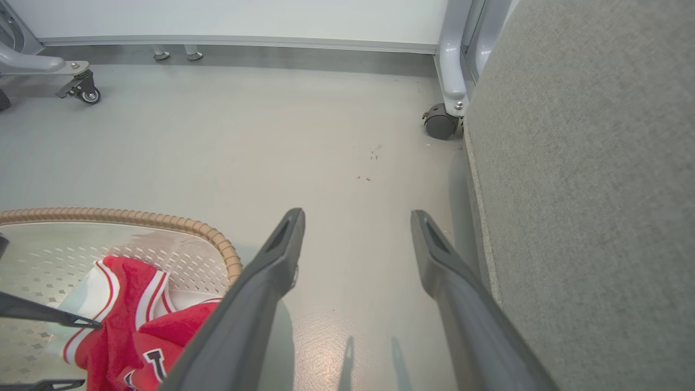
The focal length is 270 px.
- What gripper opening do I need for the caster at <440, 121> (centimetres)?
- 5.8 centimetres
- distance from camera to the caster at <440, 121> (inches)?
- 18.0 inches
